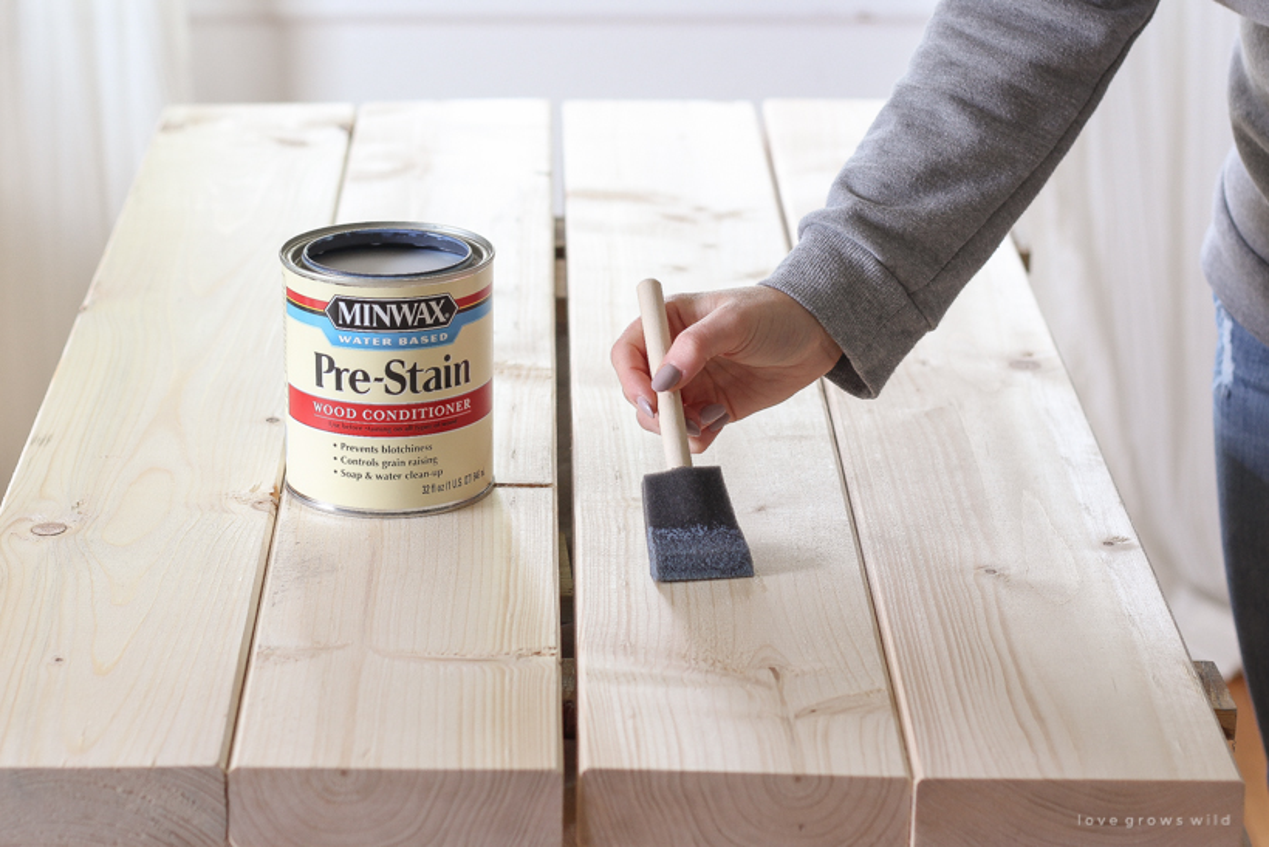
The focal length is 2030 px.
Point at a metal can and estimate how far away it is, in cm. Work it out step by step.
Location: (390, 366)
Endpoints: (387, 223), (393, 514)
Apparent span = sqrt((393 - 387)^2 + (514 - 223)^2) = 291 px
True span: about 14.7 cm
Distance = focal length * true span / apparent span = 2030 * 14.7 / 291 = 102.5 cm
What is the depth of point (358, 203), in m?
1.464
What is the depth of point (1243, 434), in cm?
131.3
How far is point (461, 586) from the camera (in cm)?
101.2
